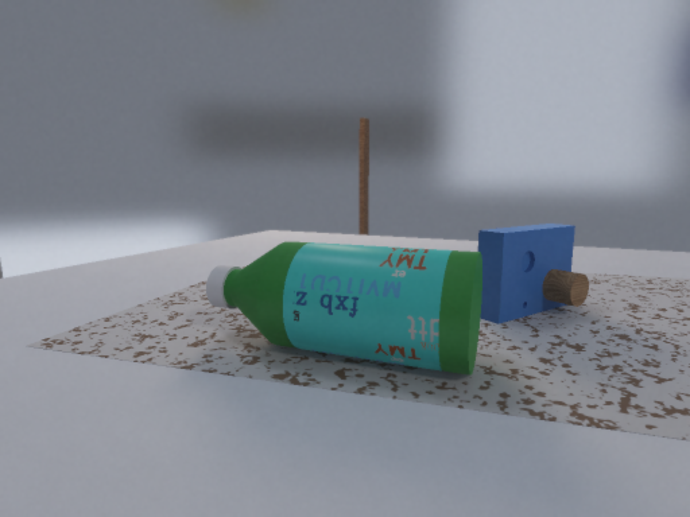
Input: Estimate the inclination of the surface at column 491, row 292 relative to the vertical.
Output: 0°
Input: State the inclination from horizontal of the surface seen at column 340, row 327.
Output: 78°
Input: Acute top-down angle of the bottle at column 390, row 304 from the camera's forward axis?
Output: 68°
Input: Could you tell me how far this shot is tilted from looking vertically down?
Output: 80°
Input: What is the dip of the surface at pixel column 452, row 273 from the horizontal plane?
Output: 40°
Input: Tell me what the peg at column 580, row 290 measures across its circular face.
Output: 1.0 inches
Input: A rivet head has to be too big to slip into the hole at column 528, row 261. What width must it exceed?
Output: 0.7 inches
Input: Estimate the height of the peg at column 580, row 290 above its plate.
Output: 0.9 inches
